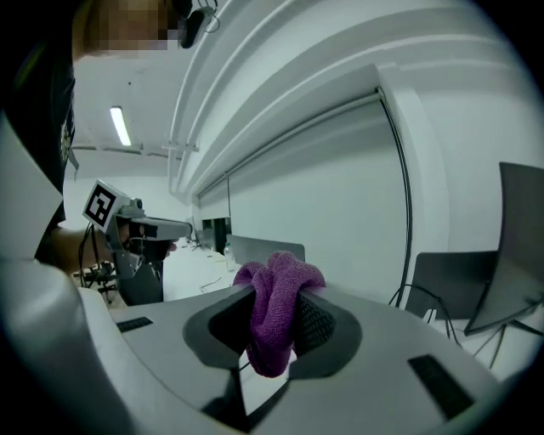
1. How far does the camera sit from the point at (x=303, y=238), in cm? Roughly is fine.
approx. 89 cm
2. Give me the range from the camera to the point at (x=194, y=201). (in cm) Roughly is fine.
approx. 276 cm
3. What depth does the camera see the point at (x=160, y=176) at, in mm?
approx. 2729 mm
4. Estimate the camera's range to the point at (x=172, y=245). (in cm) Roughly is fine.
approx. 22 cm
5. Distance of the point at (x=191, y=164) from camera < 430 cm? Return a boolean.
true
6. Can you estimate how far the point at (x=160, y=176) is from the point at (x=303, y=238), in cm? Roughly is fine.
approx. 400 cm
